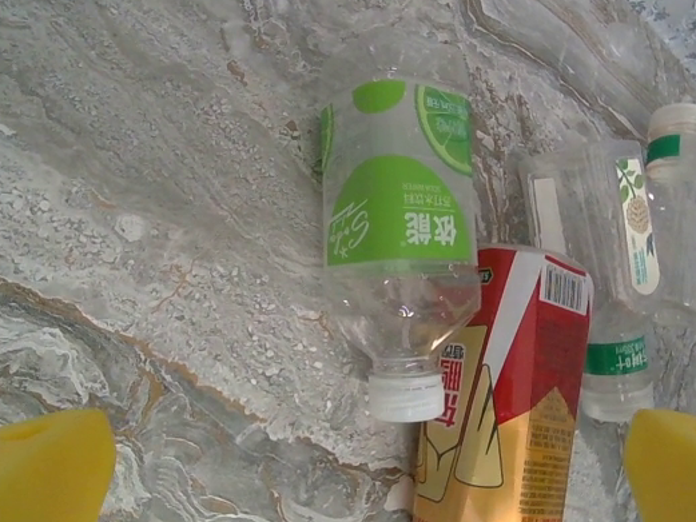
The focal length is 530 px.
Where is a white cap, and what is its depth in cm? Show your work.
Location: (400, 398)
Edge pixels: (369, 398), (443, 397)
Apparent span = √((443 - 369)² + (398 - 397)²) = 74 px
Actual span ≈ 3.1 cm
Depth = focal length × actual span / apparent span = 530 × 3.1 / 74 = 22.2 cm
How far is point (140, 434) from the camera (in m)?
0.193
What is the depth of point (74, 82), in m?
0.192
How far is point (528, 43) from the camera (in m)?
0.350
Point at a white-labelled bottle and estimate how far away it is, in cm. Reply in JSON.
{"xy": [688, 200], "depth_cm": 35.3}
